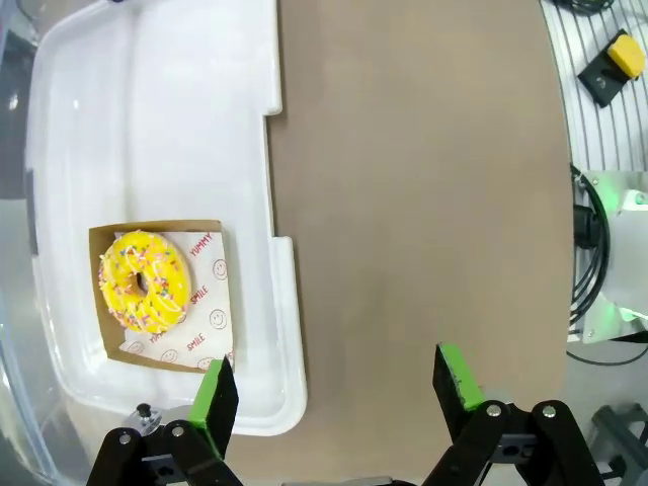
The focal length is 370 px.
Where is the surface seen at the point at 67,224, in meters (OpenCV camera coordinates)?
(-0.279, -0.026, 0.332)

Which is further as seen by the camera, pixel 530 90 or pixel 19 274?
pixel 19 274

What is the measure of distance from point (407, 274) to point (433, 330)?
0.06m

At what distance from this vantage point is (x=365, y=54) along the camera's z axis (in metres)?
0.28

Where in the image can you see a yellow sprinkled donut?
(144,280)

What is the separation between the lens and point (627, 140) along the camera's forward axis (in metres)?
0.38

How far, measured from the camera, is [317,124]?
0.30 meters

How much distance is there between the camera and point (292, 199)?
305 mm

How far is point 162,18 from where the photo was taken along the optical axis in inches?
11.65

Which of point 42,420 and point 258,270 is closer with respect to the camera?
point 258,270

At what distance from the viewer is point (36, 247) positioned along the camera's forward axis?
32.2 cm

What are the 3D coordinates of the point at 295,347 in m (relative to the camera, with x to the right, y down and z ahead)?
(-0.023, 0.082, 0.291)

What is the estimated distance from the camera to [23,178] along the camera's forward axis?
31.1 centimetres

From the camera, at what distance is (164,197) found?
1.028ft

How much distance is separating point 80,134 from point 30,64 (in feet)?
0.46

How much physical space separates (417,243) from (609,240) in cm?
29.7

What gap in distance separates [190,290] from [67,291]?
0.18 meters
